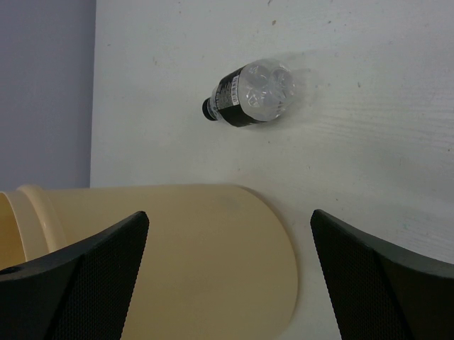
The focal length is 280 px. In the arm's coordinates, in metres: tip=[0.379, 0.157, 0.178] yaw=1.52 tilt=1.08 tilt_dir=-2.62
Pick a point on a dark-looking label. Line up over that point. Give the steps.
Dark-looking label: at (228, 100)
Where the gripper would land: (354, 188)
Error right in the picture: about -0.111 m
Error up in the picture: about 0.088 m
Picture right, in the arm's axes = (cos(yaw), sin(yaw)) = (cos(1.52), sin(1.52)) = (0.051, 0.999)
Picture up, in the arm's axes = (-sin(yaw), cos(yaw)) = (-0.999, 0.051)
Move = error right * picture right + error up * picture up = -0.111 * (0.051, 0.999) + 0.088 * (-0.999, 0.051) = (-0.094, -0.106) m
Target = tip + move = (0.379, 0.157) + (-0.094, -0.106) = (0.285, 0.051) m
Distance to move = sqrt((-0.094)^2 + (-0.106)^2) = 0.142 m
Lined up before the move (within 0.02 m)? 0.142 >= 0.02, so no
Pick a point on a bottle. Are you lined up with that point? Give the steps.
Bottle: at (257, 92)
Where the gripper would land: (354, 188)
Error right in the picture: about -0.071 m
Error up in the picture: about 0.092 m
Picture right, in the arm's axes = (cos(yaw), sin(yaw)) = (cos(1.52), sin(1.52)) = (0.051, 0.999)
Picture up, in the arm's axes = (-sin(yaw), cos(yaw)) = (-0.999, 0.051)
Move = error right * picture right + error up * picture up = -0.071 * (0.051, 0.999) + 0.092 * (-0.999, 0.051) = (-0.096, -0.066) m
Target = tip + move = (0.379, 0.157) + (-0.096, -0.066) = (0.283, 0.091) m
Distance to move = sqrt((-0.096)^2 + (-0.066)^2) = 0.116 m
Lined up (within 0.02 m)? 0.116 >= 0.02, so no
